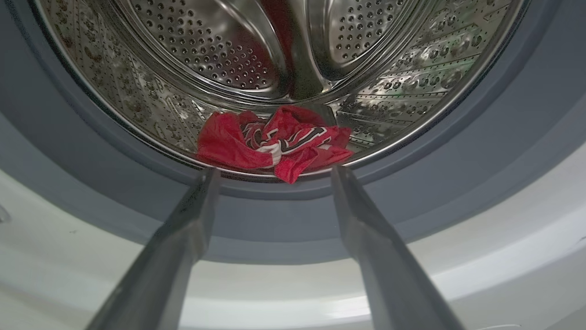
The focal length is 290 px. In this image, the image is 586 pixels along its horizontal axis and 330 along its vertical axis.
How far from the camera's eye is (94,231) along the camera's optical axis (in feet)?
0.599

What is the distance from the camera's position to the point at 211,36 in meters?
0.472

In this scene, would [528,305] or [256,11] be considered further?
[256,11]

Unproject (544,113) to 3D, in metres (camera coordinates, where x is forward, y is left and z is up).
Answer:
(0.156, -0.139, 0.028)

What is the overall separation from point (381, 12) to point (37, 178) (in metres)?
0.505

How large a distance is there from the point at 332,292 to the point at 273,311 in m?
0.058

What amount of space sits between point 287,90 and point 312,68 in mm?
63

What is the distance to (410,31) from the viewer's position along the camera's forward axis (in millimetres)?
463

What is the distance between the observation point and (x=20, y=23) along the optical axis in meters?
0.139

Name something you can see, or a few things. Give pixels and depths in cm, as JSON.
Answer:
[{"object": "drum", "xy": [190, 33], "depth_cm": 46.7}, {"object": "grey door seal", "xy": [549, 130], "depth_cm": 15.3}]

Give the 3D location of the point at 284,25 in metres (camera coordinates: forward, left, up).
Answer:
(0.457, 0.014, 0.228)

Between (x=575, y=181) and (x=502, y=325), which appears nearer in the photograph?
(x=575, y=181)

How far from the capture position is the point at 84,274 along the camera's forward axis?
21.4 cm

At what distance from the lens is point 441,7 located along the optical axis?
0.418 metres

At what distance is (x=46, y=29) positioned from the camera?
0.534ft

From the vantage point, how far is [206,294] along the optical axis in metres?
0.252

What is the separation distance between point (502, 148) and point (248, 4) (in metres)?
0.401

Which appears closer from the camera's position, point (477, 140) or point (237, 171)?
point (477, 140)
